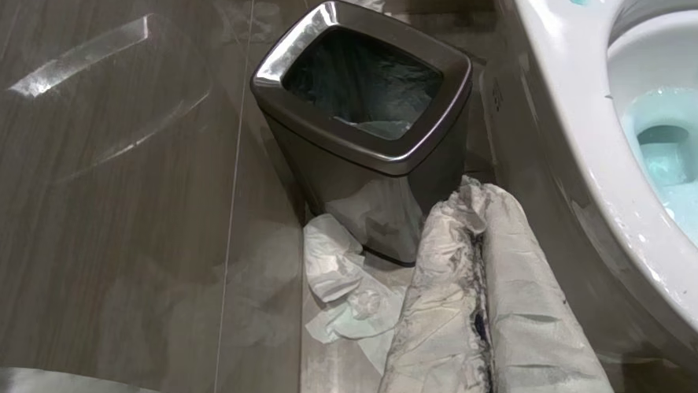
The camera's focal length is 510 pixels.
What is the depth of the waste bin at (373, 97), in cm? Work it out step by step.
Real size ≈ 29.4 cm
Edges: (311, 208), (413, 28)
Size in the image = √((413 − 311)² + (208 − 28)²) = 207 px
Depth = focal length × real size / size in the image = 510 × 29.4 / 207 = 72.4 cm
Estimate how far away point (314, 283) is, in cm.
75.0
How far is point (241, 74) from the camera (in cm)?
59.3
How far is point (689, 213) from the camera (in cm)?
57.3
